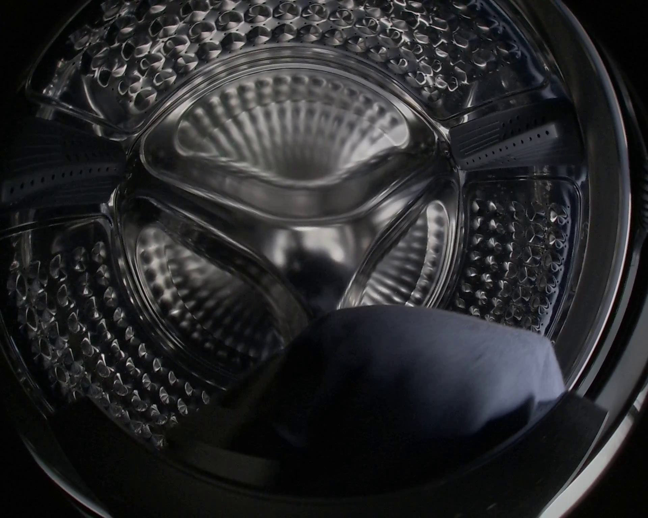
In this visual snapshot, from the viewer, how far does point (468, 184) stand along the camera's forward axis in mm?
203

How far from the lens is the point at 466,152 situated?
0.161 metres

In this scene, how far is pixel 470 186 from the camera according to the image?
7.95 inches

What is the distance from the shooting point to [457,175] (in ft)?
0.667

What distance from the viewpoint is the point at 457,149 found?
0.560ft

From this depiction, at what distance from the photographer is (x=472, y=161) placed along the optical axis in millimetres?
160
